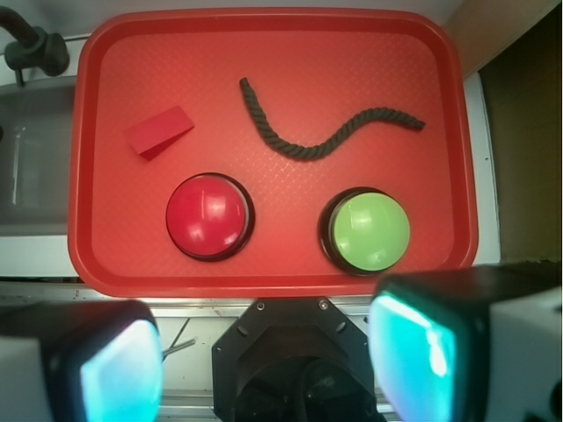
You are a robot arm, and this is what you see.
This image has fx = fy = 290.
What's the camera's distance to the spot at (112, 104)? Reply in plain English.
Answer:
That's 30.5 cm.
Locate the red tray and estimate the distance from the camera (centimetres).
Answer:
(265, 53), 31.1 cm
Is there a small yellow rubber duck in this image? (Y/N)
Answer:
N.
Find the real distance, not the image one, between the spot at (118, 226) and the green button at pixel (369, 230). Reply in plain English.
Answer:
About 24.9 cm, straight-line.
